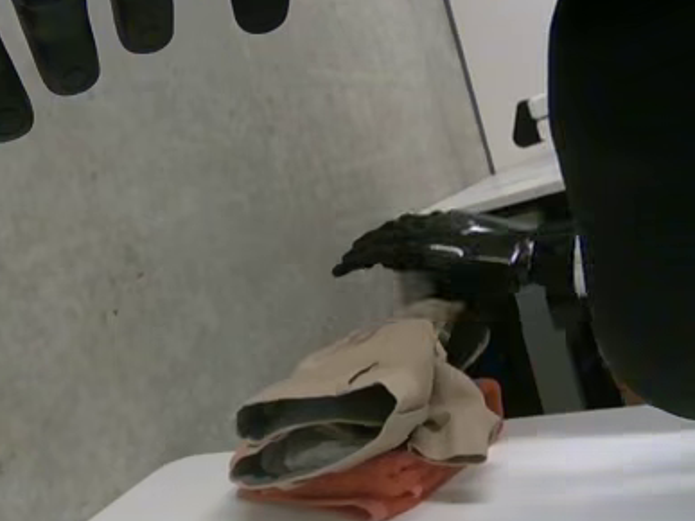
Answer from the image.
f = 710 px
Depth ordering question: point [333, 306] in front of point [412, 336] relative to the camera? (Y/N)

N

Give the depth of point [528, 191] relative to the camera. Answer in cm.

162

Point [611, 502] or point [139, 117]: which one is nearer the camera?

point [611, 502]

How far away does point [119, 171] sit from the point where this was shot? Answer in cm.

95

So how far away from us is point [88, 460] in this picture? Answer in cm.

79

